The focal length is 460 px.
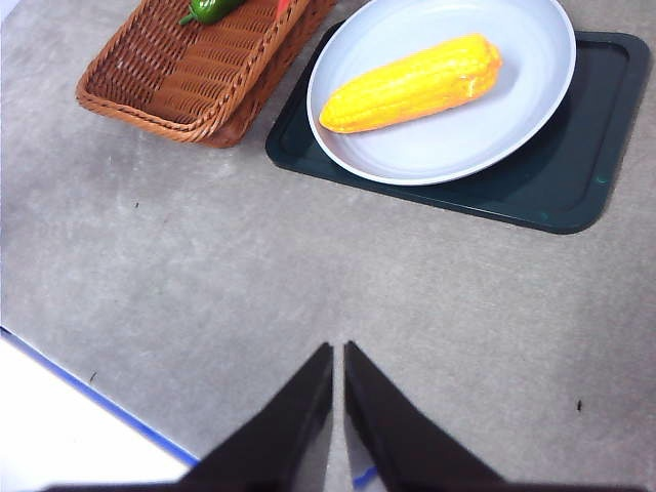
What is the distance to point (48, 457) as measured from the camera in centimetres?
36.4

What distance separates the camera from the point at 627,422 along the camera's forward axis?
242 millimetres

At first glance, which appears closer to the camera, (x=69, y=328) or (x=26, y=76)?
(x=69, y=328)

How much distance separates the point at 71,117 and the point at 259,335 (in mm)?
400

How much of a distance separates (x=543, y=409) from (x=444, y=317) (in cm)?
7.5

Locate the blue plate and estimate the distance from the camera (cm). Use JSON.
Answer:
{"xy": [533, 62], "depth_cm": 33.5}

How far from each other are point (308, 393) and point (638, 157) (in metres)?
0.298

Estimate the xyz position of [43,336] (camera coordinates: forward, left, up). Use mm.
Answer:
(421, 265, -84)

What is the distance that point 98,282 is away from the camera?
424 millimetres

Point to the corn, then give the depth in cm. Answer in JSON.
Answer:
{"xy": [412, 83], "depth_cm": 32.5}

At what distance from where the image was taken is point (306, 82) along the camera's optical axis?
16.96 inches

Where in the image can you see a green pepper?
(210, 9)

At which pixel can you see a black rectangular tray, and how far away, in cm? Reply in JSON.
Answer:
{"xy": [573, 153], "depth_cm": 30.9}

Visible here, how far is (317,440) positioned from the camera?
88 mm

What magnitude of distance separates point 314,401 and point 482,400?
0.214 metres

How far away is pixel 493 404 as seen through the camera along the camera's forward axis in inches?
10.56

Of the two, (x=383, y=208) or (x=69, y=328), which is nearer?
(x=383, y=208)

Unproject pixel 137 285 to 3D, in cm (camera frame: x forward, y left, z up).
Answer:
(40.6, 17.4, -3.6)

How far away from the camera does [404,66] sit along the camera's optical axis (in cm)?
32.9

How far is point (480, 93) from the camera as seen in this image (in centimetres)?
32.4

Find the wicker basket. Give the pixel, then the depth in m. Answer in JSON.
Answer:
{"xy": [155, 77], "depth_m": 0.512}

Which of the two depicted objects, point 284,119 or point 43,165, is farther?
point 43,165
